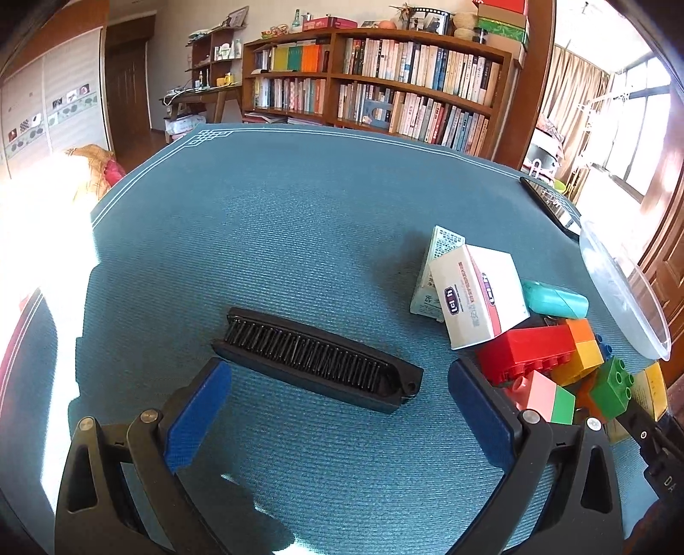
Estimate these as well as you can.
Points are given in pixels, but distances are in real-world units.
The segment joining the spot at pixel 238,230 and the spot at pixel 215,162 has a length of 16.2cm.
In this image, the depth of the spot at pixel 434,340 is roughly 14.2cm.
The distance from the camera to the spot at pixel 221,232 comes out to 18.5cm.
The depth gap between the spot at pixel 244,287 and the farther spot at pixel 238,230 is 3.5cm.
